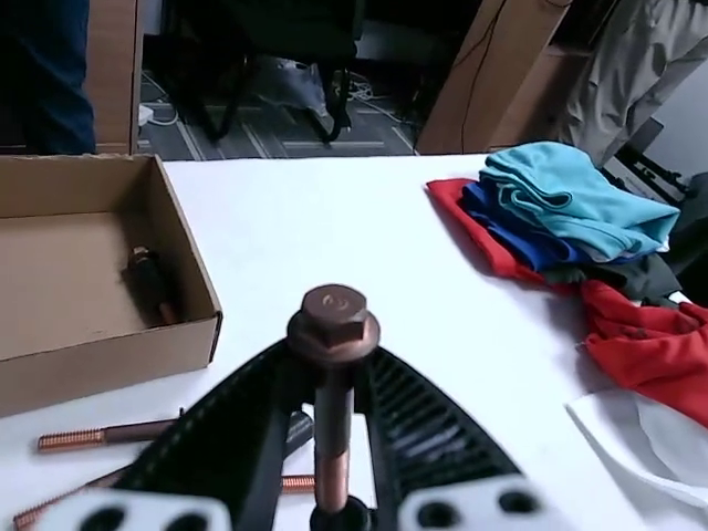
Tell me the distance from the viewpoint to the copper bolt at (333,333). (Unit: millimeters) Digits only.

114

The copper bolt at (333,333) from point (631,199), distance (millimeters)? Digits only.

502

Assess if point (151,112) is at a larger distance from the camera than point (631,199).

yep

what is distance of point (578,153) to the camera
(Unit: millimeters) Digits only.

560

